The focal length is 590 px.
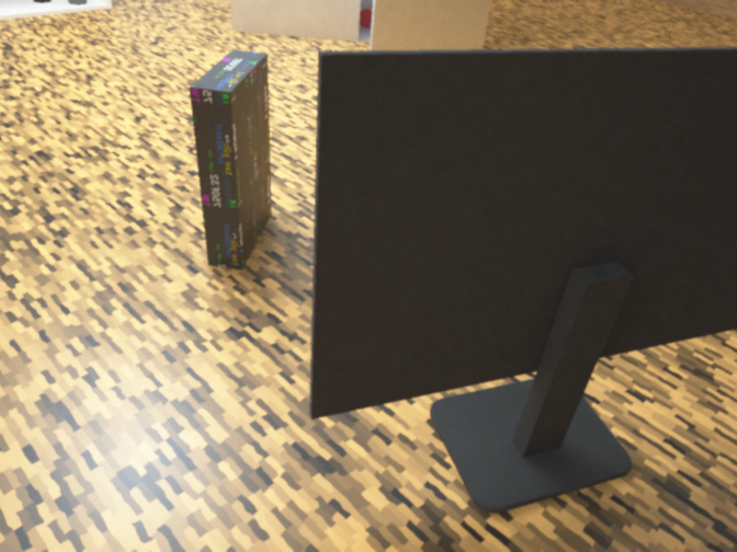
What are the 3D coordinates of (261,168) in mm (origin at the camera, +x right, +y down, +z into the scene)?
(-184, -186, 1022)

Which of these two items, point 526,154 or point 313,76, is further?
point 313,76

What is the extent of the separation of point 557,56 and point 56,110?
4.525 feet

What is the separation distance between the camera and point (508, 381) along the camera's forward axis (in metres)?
0.83

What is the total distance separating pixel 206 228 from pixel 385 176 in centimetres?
57.6

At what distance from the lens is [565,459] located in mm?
721

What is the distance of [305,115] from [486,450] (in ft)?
3.56

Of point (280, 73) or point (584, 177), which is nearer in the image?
point (584, 177)

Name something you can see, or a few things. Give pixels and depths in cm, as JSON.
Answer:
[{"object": "monitor", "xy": [546, 225], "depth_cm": 53.0}, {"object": "box", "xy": [233, 154], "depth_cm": 86.8}]

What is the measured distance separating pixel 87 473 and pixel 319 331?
35.8cm

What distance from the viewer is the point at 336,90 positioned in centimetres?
39.2

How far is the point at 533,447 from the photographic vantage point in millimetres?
712

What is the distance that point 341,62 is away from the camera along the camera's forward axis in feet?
1.25

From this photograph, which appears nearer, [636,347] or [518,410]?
[636,347]

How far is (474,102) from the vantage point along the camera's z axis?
43.0 cm

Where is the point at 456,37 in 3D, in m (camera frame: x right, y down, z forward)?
(0.310, -0.837, 2.062)

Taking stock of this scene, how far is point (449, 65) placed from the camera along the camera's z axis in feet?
1.33

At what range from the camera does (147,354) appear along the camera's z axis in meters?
0.82
